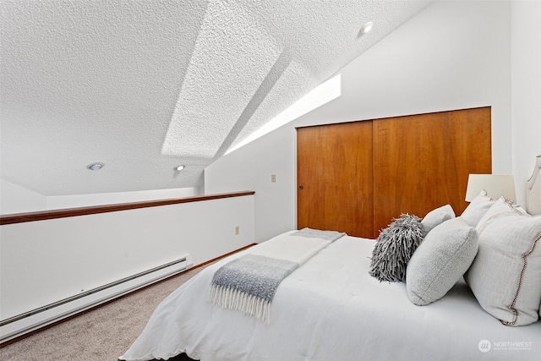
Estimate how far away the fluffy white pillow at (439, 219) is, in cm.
149.1
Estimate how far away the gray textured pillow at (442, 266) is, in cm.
108.2
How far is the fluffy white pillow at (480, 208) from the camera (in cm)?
153.0
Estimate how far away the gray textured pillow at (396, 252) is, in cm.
135.4
